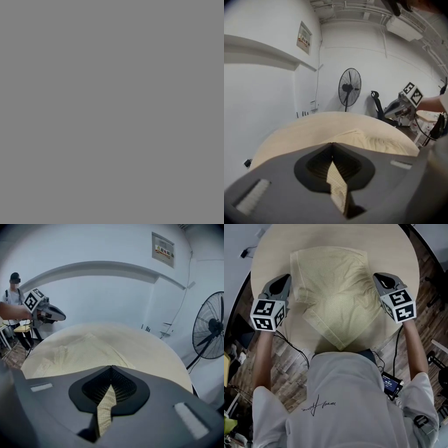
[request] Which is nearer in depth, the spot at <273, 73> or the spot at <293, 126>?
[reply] The spot at <293, 126>.
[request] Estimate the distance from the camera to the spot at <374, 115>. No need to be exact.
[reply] 1.79 metres.
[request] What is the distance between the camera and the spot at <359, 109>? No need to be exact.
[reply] 1.78 metres.
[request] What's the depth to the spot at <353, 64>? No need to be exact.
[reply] 1.39 metres.
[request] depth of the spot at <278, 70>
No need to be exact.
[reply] 0.58 metres.
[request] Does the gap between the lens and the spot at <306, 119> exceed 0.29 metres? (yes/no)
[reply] Yes.
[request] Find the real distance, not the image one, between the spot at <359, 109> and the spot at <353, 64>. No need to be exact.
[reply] 1.20 metres.
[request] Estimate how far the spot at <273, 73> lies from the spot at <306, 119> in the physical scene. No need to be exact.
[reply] 0.72 metres.
